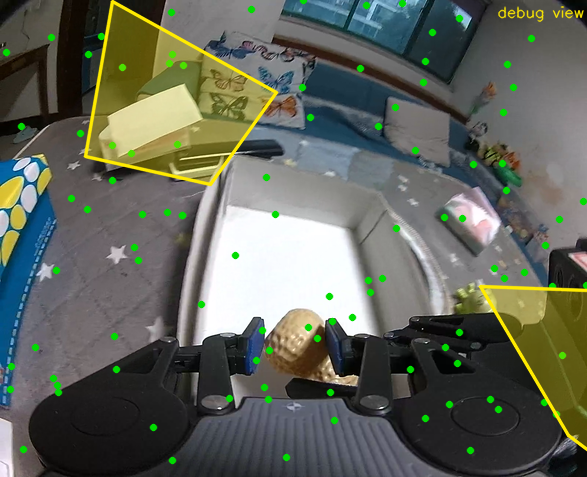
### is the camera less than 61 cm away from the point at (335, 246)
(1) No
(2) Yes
(2)

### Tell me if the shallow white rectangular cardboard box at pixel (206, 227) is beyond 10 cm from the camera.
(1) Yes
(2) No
(1)

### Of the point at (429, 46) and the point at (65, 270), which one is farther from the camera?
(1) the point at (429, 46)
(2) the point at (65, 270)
(1)

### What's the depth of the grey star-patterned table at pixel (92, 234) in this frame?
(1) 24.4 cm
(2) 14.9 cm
(1)

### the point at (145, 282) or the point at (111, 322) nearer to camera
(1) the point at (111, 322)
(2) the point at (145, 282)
(1)

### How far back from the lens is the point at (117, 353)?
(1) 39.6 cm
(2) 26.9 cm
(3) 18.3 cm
(3)

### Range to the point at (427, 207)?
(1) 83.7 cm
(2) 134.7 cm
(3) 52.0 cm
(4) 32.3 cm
(3)

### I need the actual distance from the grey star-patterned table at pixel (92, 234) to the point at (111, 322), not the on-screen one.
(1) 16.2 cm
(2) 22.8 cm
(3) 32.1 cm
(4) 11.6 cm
(4)

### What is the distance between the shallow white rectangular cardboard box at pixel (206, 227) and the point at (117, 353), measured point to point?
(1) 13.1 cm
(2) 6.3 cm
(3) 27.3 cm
(1)

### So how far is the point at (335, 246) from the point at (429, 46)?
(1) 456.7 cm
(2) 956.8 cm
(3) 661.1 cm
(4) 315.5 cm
(4)

